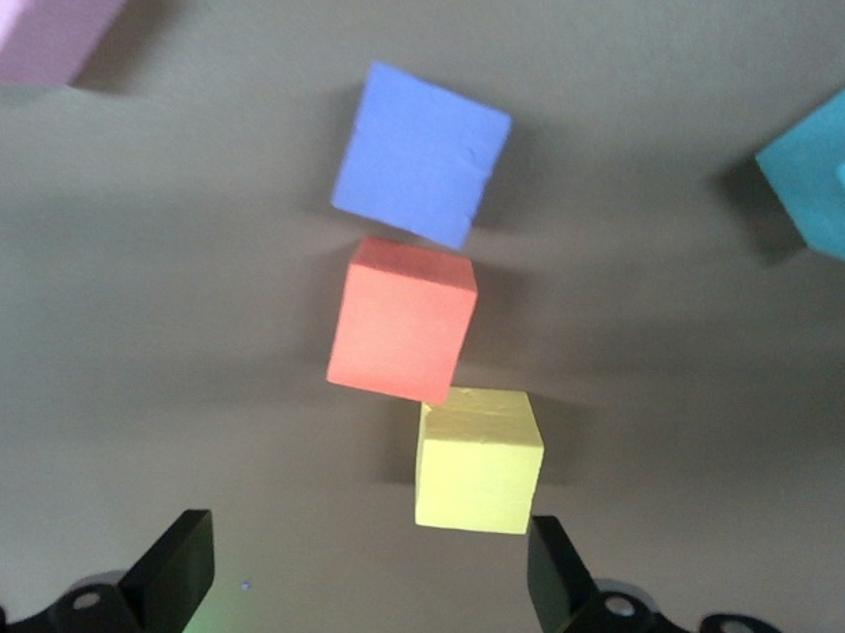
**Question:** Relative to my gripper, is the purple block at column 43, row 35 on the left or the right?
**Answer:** left

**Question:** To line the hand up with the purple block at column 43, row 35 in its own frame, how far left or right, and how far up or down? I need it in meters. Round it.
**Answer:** left 0.14 m; up 0.19 m

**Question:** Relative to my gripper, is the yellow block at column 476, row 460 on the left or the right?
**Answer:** right

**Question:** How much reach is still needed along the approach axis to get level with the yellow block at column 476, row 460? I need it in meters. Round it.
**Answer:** around 0.11 m

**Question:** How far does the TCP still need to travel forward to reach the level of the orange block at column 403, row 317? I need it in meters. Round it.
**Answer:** around 0.09 m

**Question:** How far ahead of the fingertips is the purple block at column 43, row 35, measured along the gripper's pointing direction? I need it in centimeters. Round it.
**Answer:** around 8 cm

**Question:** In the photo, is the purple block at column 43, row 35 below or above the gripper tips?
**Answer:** above

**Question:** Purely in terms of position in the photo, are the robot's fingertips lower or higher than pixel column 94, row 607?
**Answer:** higher

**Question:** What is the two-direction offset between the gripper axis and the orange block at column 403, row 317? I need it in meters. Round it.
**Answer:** right 0.01 m; up 0.06 m

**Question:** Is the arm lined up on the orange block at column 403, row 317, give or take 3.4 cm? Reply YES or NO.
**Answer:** NO

